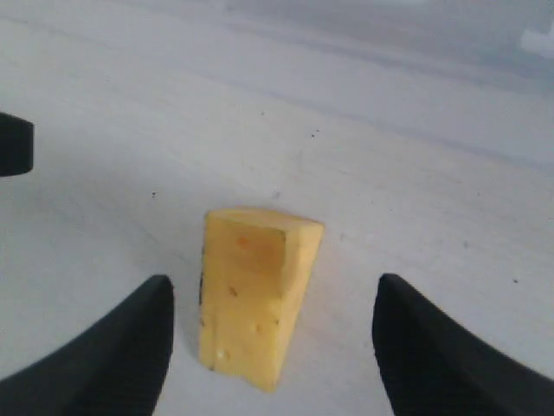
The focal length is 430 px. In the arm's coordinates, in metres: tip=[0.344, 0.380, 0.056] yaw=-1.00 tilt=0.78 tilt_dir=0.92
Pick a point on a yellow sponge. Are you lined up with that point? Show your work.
Yellow sponge: at (255, 295)
Where the gripper would land, going straight down: (318, 320)
Gap right in the image ≈ -0.016 m
Gap up in the image ≈ 0.007 m
Image right, in the arm's axes = (cos(yaw), sin(yaw)) = (cos(-1.00), sin(-1.00)) = (0.540, -0.841)
Image up, in the arm's axes = (-sin(yaw), cos(yaw)) = (0.841, 0.540)
Move = gap right × image right + gap up × image up = -0.016 × (0.540, -0.841) + 0.007 × (0.841, 0.540) = (-0.003, 0.017) m
New position = tip + move = (0.344, 0.380) + (-0.003, 0.017) = (0.341, 0.397) m
Length of the move = √((-0.003)² + 0.017²) = 0.017 m
Lined up (within 0.02 m)? 0.017 < 0.02, so yes
